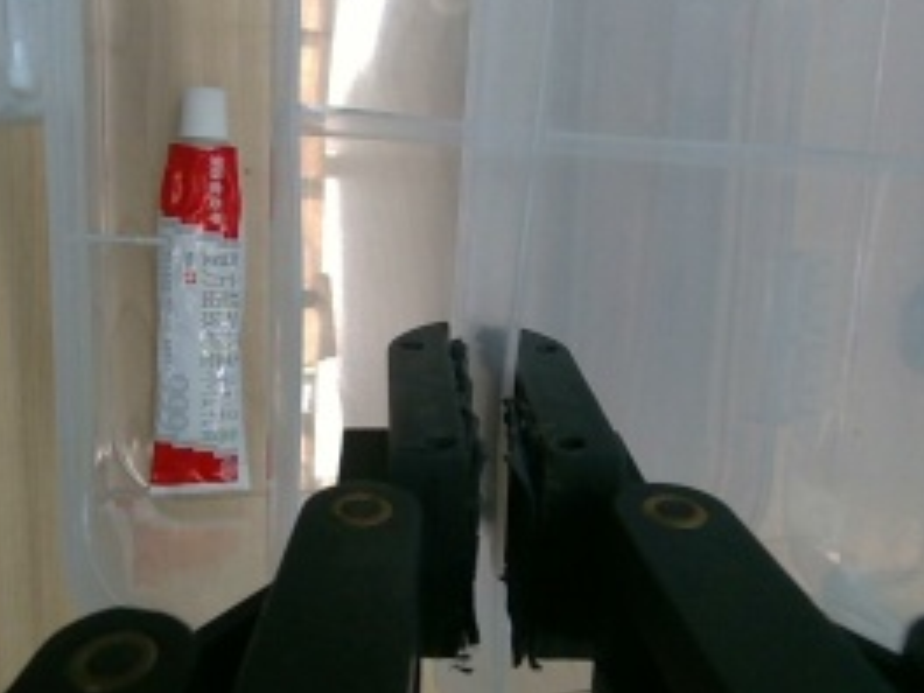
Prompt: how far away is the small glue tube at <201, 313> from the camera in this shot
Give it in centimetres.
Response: 22.3 cm.

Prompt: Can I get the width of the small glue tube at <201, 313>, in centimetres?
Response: 2.4 cm.

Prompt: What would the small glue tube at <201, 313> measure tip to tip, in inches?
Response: 4.6 in.

